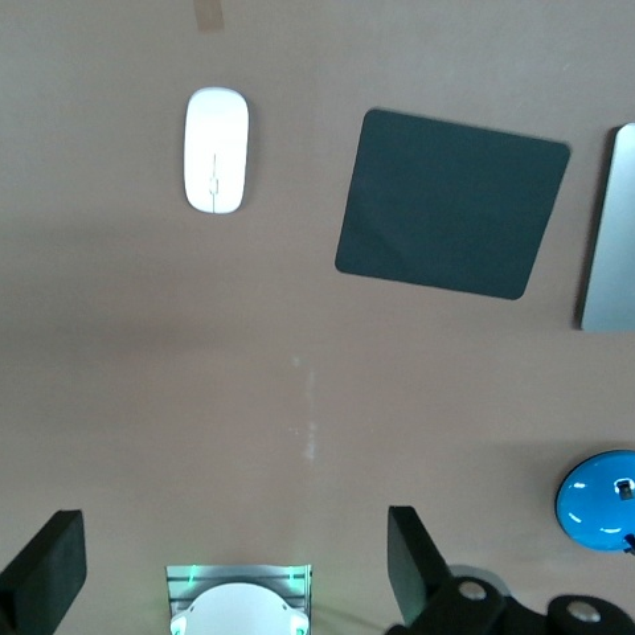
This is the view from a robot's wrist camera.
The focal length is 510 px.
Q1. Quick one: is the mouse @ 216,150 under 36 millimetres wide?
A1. no

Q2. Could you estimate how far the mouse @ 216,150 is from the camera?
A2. 0.481 metres

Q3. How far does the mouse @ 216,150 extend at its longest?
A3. 0.114 metres

